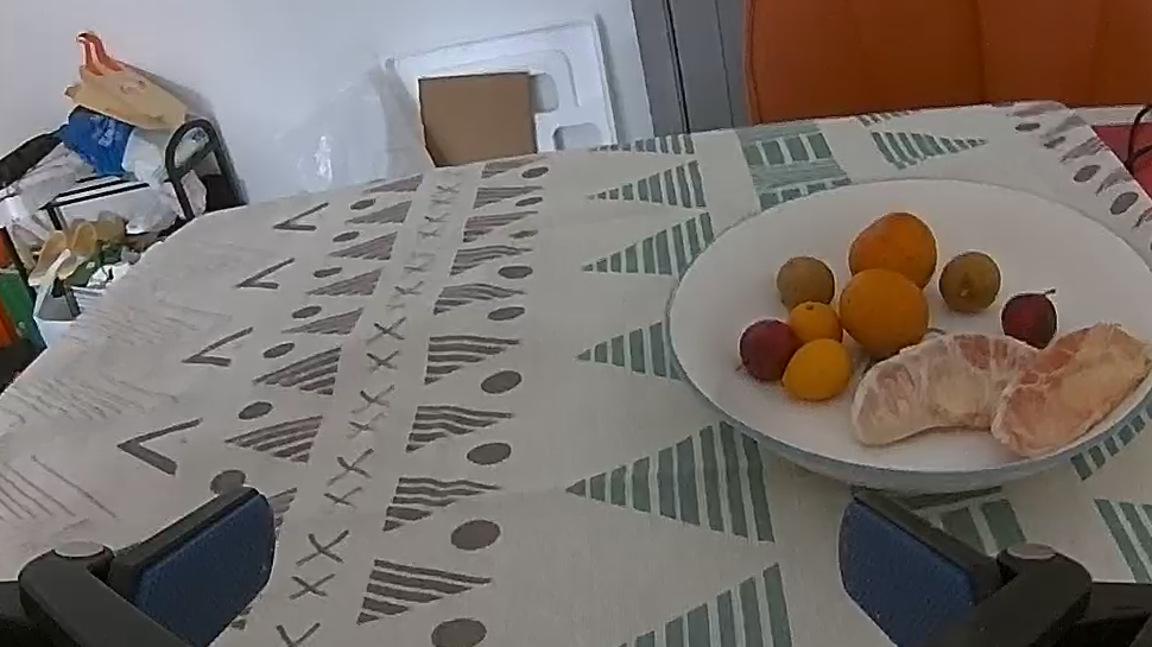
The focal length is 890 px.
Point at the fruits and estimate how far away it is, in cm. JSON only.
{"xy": [884, 309], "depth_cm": 33.5}
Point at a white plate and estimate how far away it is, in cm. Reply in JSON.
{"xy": [1109, 261], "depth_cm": 32.3}
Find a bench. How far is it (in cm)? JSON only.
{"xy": [409, 332], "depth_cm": 44.6}
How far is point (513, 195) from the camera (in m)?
0.579
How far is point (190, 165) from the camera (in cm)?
187.5
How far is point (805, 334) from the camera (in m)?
0.348
